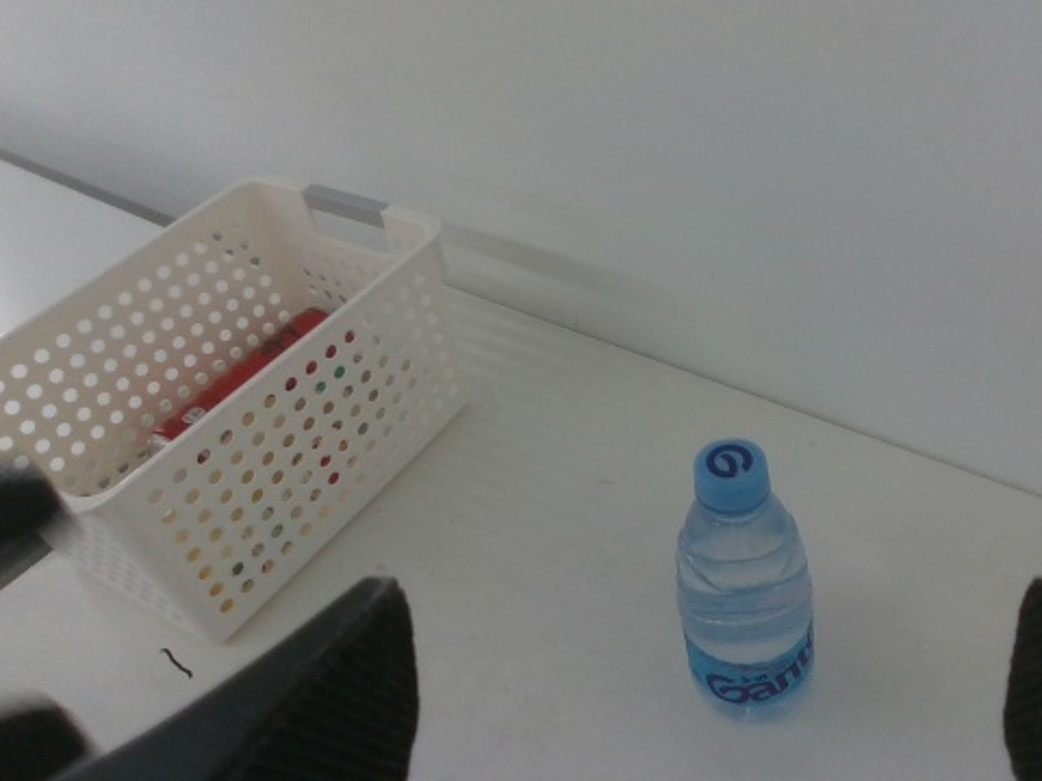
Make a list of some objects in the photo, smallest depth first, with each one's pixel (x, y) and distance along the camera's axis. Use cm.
blue water bottle: [743, 575]; 42.0 cm
red object: [309, 319]; 73.5 cm

